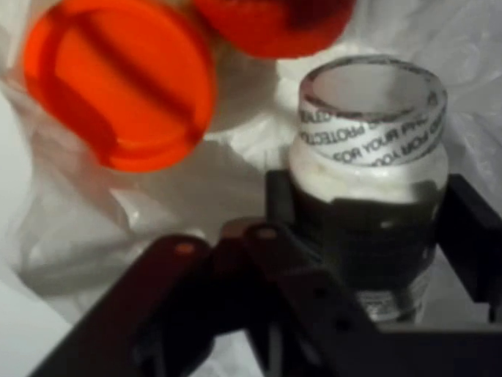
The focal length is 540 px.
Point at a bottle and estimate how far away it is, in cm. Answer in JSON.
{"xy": [368, 159], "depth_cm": 13.4}
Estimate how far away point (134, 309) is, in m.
0.10
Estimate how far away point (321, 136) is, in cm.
13.9
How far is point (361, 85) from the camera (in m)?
0.14
